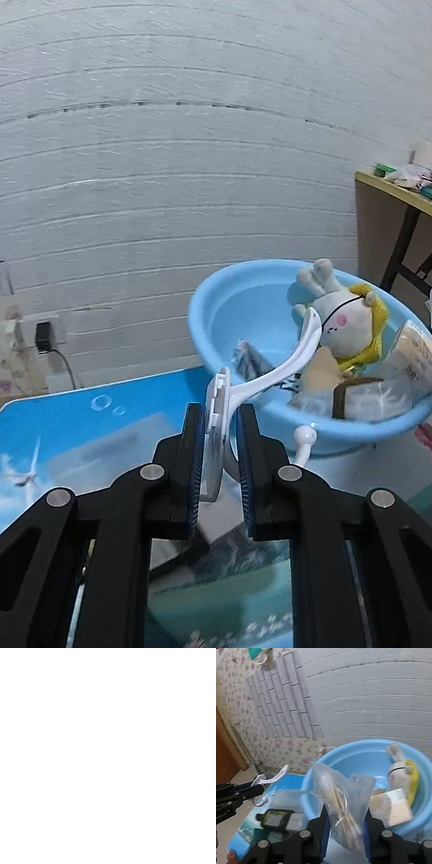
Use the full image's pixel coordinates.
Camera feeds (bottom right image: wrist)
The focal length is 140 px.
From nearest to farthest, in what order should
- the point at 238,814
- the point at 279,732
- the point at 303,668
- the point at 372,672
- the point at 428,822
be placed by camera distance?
the point at 428,822 < the point at 372,672 < the point at 303,668 < the point at 279,732 < the point at 238,814

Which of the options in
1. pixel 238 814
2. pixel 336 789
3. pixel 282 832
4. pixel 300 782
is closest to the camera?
pixel 336 789

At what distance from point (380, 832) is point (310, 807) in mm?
161

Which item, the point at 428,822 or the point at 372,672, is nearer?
the point at 428,822

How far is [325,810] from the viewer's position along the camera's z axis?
0.105 meters

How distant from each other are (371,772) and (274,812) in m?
0.270

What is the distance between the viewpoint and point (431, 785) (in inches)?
6.90

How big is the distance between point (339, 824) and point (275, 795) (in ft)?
1.000

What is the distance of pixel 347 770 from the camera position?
339 millimetres

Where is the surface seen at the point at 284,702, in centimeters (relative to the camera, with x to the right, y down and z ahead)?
(-27.4, -36.2, 87.3)

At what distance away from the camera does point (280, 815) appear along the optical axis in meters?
0.308

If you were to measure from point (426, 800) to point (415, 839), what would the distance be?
0.289 feet

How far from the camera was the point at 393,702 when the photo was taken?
547 mm

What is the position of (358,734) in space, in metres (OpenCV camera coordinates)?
(0.190, -0.121, 0.750)

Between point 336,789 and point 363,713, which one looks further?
point 363,713

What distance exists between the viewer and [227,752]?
1.813 meters

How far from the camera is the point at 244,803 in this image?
4.334ft

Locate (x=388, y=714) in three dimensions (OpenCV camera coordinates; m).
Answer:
(0.300, -0.204, 0.594)

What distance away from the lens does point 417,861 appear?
48 mm

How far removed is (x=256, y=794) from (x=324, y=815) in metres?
0.157

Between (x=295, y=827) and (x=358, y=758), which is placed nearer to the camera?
(x=295, y=827)

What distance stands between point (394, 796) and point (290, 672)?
0.835 m

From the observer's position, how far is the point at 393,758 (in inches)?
10.50
